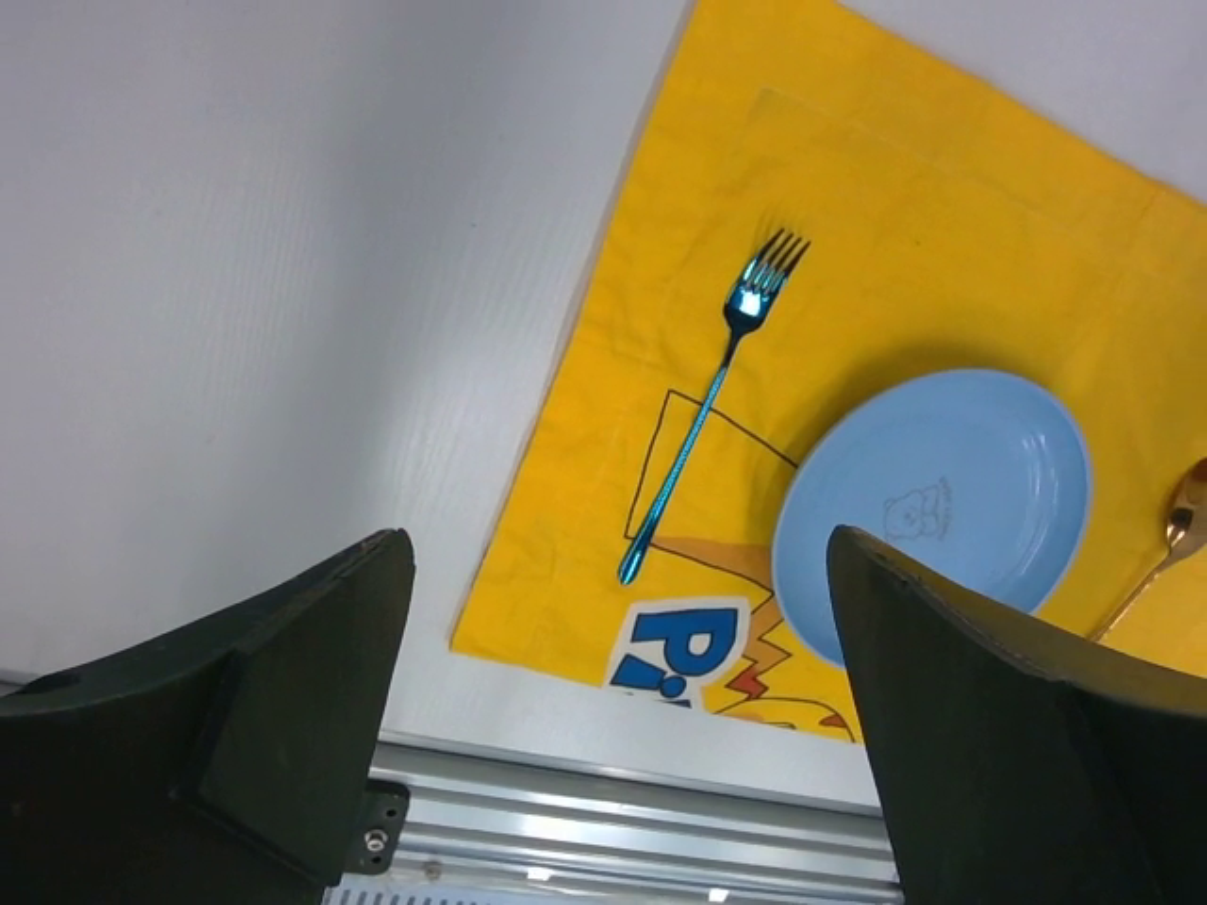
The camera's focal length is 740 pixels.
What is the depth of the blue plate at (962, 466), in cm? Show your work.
Physical span: about 19.3 cm
Edge pixels: (774, 550), (1088, 463)
Span in pixels = sqrt((1088 - 774)^2 + (550 - 463)^2) = 326 px
Depth = focal length * physical span / span in pixels = 740 * 19.3 / 326 = 43.8 cm
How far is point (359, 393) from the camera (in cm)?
36.9
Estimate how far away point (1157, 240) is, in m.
0.406
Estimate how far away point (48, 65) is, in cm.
29.9
